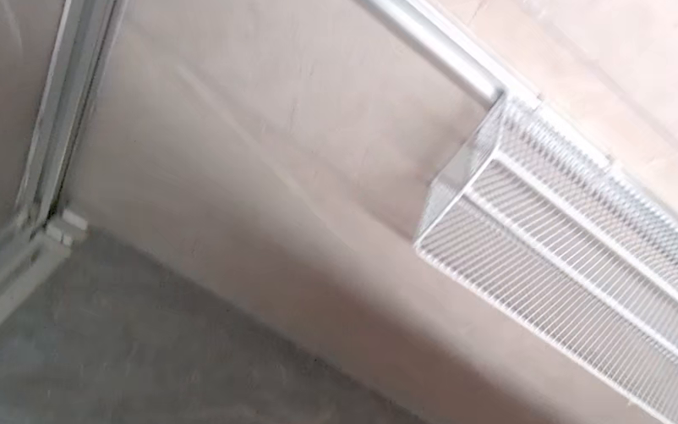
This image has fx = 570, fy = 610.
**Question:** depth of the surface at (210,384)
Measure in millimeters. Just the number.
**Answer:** 662

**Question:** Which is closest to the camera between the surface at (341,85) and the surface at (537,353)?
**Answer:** surface at (341,85)

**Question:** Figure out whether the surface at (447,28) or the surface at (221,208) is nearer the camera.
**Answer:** surface at (447,28)

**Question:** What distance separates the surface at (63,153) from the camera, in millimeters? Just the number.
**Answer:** 713

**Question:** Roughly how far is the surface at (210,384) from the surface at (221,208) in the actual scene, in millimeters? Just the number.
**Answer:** 192

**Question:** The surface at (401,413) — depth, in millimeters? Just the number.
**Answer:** 757

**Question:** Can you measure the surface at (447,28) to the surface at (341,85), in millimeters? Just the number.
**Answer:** 121

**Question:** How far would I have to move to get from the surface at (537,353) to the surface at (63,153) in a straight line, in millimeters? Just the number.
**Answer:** 600

